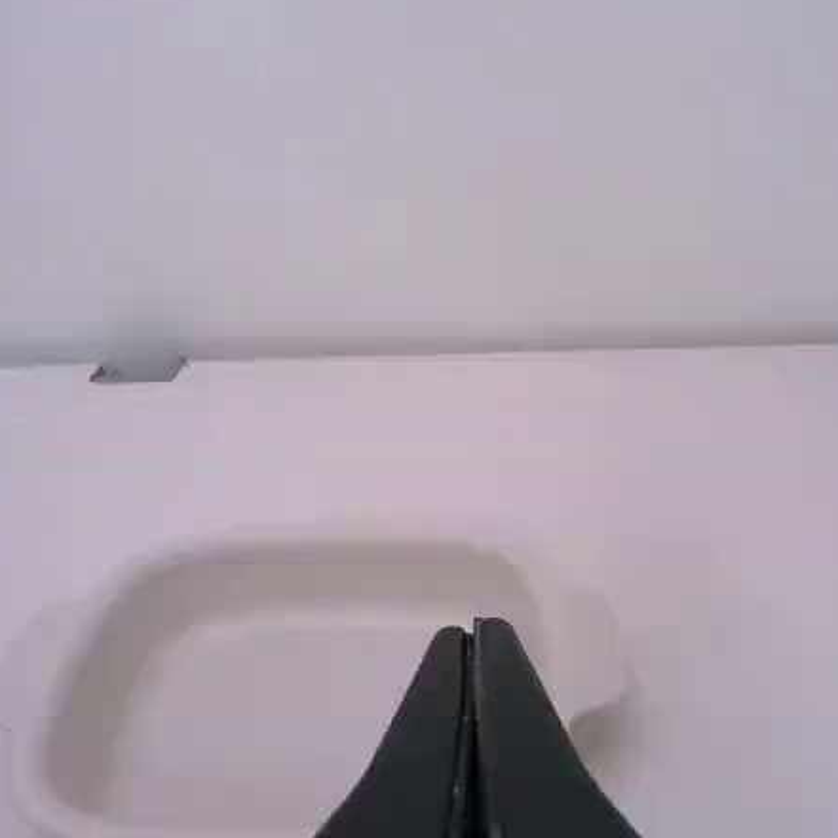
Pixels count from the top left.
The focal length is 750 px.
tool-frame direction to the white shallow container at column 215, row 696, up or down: down
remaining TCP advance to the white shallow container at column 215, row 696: 16 cm
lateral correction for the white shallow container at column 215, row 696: left
